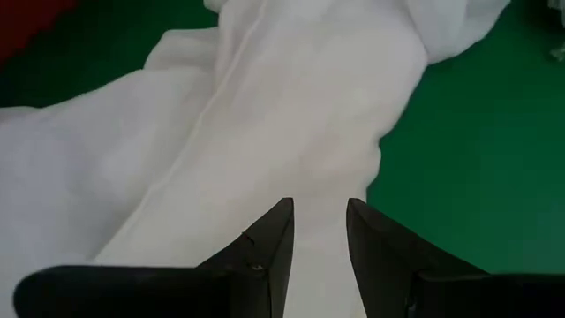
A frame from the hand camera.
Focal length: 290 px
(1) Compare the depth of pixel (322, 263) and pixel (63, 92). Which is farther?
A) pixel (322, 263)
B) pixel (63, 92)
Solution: B
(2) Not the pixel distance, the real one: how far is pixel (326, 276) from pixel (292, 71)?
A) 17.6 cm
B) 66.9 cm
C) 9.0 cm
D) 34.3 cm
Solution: A
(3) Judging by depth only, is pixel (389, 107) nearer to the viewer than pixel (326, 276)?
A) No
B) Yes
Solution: A
